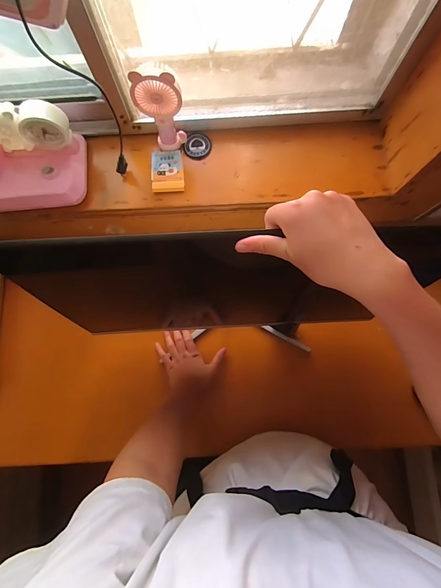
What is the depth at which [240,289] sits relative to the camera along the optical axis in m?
0.665

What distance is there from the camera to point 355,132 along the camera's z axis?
626 millimetres

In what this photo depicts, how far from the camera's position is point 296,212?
263mm

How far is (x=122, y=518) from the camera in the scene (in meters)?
0.258

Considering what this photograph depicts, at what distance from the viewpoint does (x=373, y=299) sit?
253 millimetres

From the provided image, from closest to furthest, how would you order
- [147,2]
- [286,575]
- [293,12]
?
1. [286,575]
2. [293,12]
3. [147,2]

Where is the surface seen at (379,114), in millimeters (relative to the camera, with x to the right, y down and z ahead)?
(323, -366, 609)

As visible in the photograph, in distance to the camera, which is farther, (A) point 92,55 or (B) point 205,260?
(B) point 205,260

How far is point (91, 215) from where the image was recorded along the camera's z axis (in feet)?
2.021

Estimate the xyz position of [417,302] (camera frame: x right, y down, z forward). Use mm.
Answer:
(165, 7, 250)

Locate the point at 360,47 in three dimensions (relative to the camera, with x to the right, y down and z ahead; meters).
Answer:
(0.323, -0.571, 0.692)

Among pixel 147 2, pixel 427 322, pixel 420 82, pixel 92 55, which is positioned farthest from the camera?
pixel 147 2

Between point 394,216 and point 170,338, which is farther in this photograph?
point 394,216

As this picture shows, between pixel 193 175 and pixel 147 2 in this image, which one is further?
pixel 147 2

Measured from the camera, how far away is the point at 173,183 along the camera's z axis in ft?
1.984

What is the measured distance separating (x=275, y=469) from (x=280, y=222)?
336 millimetres

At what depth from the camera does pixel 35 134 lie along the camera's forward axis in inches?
21.17

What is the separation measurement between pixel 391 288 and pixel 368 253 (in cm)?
3.3

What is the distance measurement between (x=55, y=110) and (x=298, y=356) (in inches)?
26.06

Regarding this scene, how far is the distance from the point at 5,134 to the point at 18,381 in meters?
0.480

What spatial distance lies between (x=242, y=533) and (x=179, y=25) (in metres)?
1.041

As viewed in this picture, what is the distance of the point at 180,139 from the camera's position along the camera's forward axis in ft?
1.995

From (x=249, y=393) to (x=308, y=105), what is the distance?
2.003 feet
